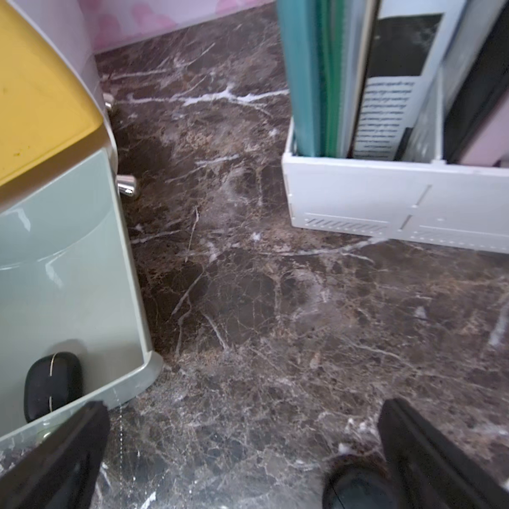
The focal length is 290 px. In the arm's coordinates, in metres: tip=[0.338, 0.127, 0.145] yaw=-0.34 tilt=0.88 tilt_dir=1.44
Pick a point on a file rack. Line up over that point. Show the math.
File rack: at (452, 211)
Where the gripper would land: (285, 397)
Error right in the image ≈ 0.115 m
Error up in the image ≈ 0.102 m
Image right, in the arm's axes = (cos(yaw), sin(yaw)) = (cos(-0.34), sin(-0.34)) = (0.943, -0.333)
Image up, in the arm's axes = (-sin(yaw), cos(yaw)) = (0.333, 0.943)
Move = error right * image right + error up * image up = 0.115 * (0.943, -0.333) + 0.102 * (0.333, 0.943) = (0.142, 0.058) m
New position = tip + move = (0.338, 0.127) + (0.142, 0.058) = (0.480, 0.185) m
Length of the move = sqrt(0.142^2 + 0.058^2) = 0.153 m
Lined up already (within 0.02 m)? 0.153 >= 0.02, so no
